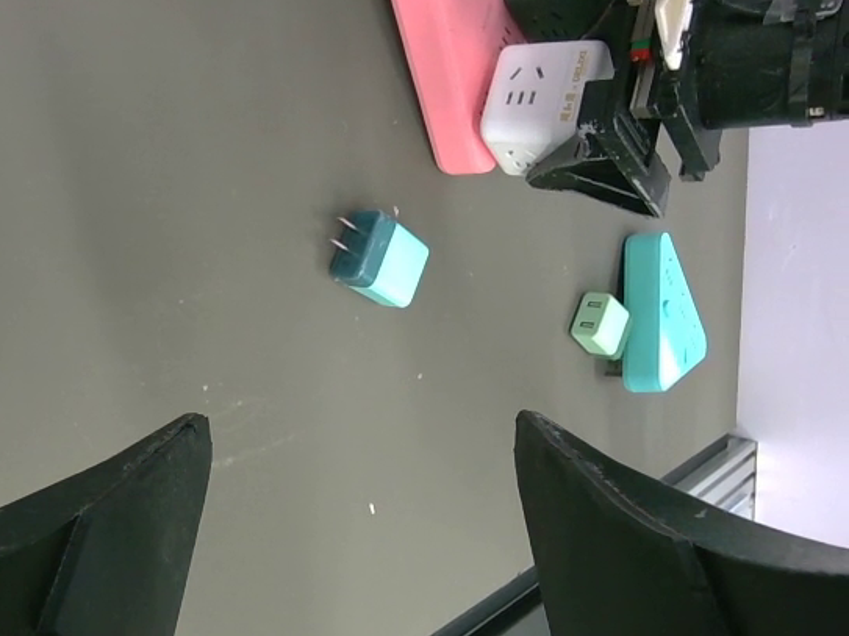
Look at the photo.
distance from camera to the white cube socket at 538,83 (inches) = 13
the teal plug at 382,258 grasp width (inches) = 2
